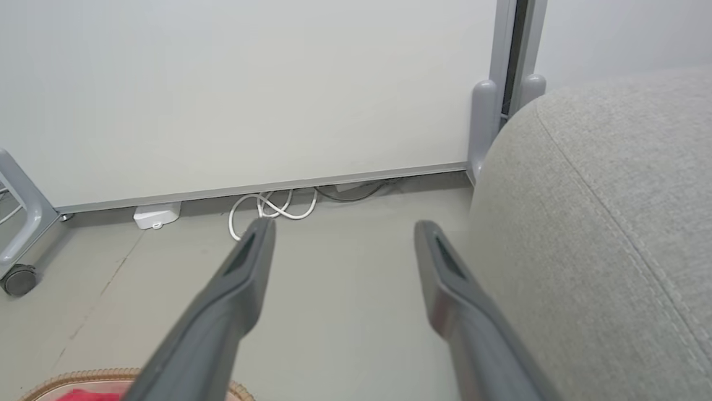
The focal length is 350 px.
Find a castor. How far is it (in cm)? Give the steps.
Pixel: (19, 279)
Endpoints: (7, 293), (33, 267)
Span in the image = √((33 - 7)² + (293 - 267)²) = 37 px
True span ≈ 6.9 cm
Distance = focal length × true span / span in the image = 350 × 6.9 / 37 = 65.3 cm
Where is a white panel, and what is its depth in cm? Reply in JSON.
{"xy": [249, 61], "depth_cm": 57.7}
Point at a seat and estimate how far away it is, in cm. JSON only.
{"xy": [669, 243], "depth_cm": 17.6}
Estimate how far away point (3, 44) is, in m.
0.556
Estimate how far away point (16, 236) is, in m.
0.721
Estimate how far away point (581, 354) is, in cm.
19.4
